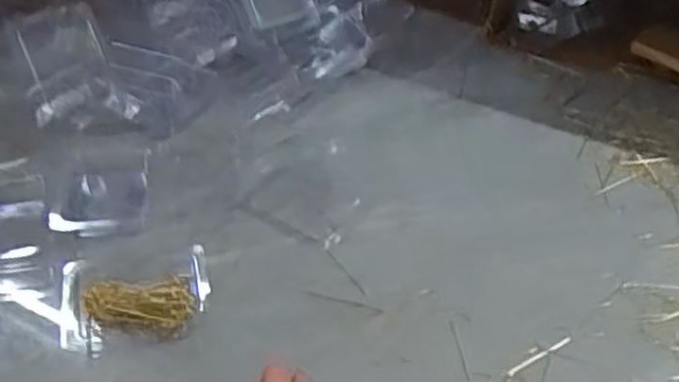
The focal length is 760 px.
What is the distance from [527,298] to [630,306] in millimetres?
70

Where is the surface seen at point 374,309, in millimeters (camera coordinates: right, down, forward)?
(24, 80, 509)

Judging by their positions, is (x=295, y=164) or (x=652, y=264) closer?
(x=652, y=264)

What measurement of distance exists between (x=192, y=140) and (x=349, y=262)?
194mm

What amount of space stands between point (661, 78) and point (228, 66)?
0.413 m

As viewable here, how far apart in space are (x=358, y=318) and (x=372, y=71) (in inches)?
11.90

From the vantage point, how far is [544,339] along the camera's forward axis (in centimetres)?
49.1

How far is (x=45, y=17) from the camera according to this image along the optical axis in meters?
0.707

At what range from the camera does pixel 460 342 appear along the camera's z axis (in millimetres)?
486

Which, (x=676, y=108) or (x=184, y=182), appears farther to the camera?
(x=676, y=108)

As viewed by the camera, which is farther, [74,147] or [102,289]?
[74,147]

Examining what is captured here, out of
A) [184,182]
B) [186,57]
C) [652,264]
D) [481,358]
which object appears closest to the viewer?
[481,358]

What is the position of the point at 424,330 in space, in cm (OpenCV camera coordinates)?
(5.6, 9.2, 49.8)

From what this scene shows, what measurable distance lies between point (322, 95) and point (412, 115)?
8.6cm

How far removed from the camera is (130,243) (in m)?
0.562

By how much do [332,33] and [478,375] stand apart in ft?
1.244

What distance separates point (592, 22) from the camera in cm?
74.6

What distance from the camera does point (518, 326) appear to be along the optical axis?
498 millimetres

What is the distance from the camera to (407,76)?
73.2 cm

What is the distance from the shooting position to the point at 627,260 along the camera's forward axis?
54.6cm

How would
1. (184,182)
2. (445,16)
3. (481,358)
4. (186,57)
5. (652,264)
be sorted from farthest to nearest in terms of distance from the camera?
(445,16), (186,57), (184,182), (652,264), (481,358)

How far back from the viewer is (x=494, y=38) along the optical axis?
0.775m

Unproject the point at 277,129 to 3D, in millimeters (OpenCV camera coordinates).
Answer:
(-54, -54, 660)
